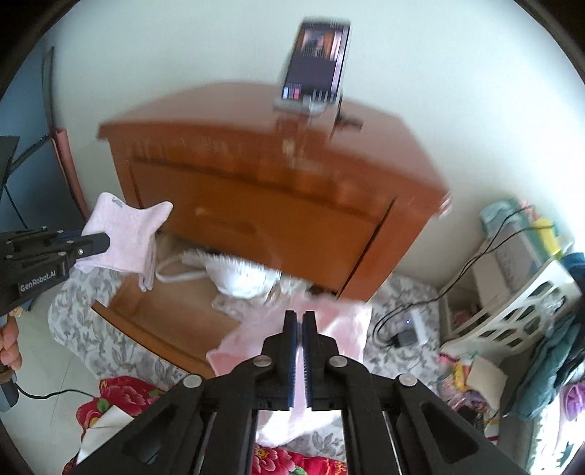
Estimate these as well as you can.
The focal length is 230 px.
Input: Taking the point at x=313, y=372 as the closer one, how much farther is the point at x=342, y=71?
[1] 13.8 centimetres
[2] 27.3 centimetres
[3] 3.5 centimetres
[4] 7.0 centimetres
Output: [1] 13.8 centimetres
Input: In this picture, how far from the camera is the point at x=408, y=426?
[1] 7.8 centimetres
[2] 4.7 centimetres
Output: [2] 4.7 centimetres
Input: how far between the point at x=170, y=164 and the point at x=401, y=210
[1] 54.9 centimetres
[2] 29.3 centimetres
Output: [2] 29.3 centimetres
